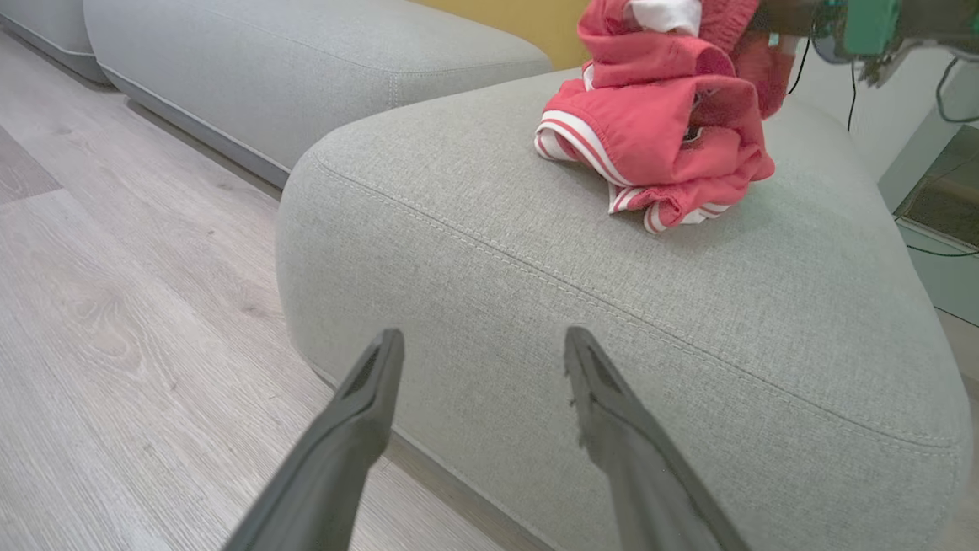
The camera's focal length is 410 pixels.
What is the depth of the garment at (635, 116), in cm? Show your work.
Actual size ≈ 14.7 cm
Opposite edges: (542, 116), (761, 116)
Apparent size = 761 - 542 = 219 px
Distance = focal length * actual size / apparent size = 410 * 14.7 / 219 = 27.5 cm
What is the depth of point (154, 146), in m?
0.994
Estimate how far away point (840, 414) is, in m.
0.223
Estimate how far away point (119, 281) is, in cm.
64.1
